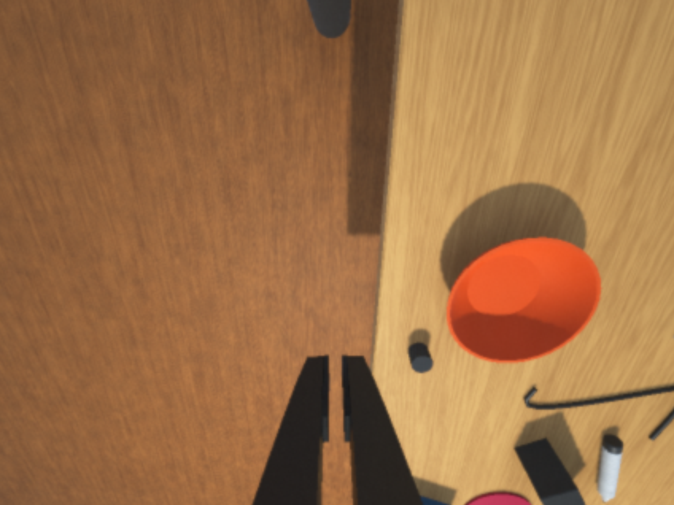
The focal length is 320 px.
Q: The bowl @ (523, 299) vs the marker @ (609, 466): is the first one farther from the camera?
(A) No (B) Yes
A: (A) No
Q: does the cap @ (420, 358) sit further than 20 inches away from the lens
(A) Yes (B) No
A: (B) No
Q: How far off is the block @ (557, 493) from whoever took this picture?
(A) 57.9 inches (B) 6.3 inches (C) 27.6 inches (D) 13.2 inches
A: (D) 13.2 inches
Q: Which object, the surface at (310, 335) or the surface at (598, 196), has more distance to the camera?
(A) the surface at (310, 335) (B) the surface at (598, 196)
A: (A) the surface at (310, 335)
Q: Is the distance from the camera to the surface at (263, 331) smaller than the distance from the camera to the surface at (104, 151)?
(A) No (B) Yes
A: (A) No
Q: Check whether the distance from the camera to the surface at (88, 393) is below 30 inches.
(A) No (B) Yes
A: (A) No
Q: Which is at less depth: the surface at (550, 64) or the surface at (528, 218)?
(A) the surface at (550, 64) (B) the surface at (528, 218)
A: (A) the surface at (550, 64)
